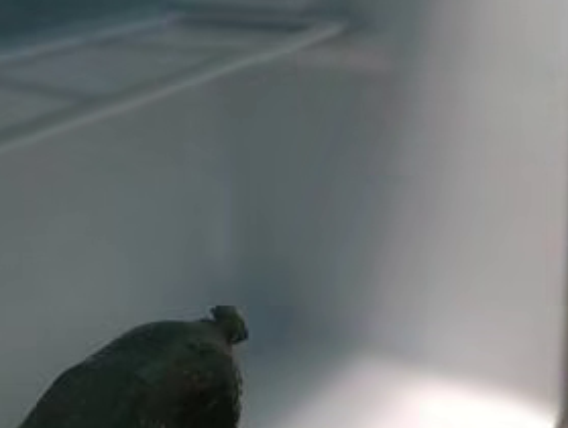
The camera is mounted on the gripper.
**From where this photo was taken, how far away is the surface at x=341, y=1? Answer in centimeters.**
approximately 36.4 centimeters

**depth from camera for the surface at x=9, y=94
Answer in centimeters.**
approximately 31.3 centimeters

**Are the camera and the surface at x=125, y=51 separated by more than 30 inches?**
no

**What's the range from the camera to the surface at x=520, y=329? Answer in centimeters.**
approximately 37.4 centimeters

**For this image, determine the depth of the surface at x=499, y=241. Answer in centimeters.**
approximately 36.3 centimeters

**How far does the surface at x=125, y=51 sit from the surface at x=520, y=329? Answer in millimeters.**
approximately 210 millimeters

